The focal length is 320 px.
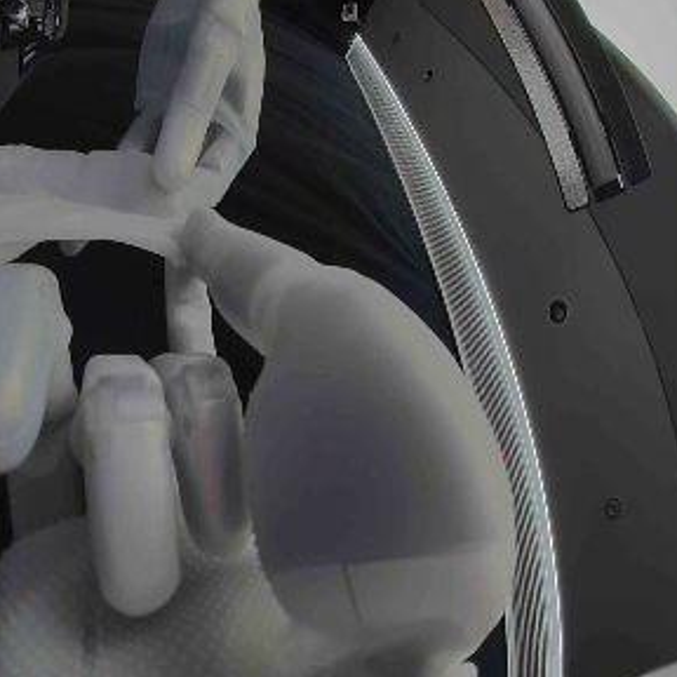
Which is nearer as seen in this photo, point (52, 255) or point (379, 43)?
point (52, 255)

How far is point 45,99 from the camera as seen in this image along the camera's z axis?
0.529 metres

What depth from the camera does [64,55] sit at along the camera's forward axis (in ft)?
2.010

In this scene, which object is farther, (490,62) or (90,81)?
(490,62)

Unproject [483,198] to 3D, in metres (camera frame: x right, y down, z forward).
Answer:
(0.829, -0.599, 1.653)

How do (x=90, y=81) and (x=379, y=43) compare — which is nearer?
(x=90, y=81)

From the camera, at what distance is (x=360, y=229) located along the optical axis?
1378 mm

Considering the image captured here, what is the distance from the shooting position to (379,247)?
142.4cm

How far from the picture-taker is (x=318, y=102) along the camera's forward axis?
169.8 centimetres

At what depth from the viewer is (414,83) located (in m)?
2.056

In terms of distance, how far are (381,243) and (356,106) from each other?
3.873 feet

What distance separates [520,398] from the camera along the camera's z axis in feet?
4.463

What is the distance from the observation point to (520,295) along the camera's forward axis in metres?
1.465

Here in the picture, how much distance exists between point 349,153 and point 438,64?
3.282 ft

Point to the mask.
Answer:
(15, 212)

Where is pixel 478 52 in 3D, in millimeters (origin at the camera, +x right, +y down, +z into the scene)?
(969, -1382, 1636)

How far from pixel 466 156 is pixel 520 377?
1040 mm

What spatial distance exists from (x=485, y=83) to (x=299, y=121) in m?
1.172
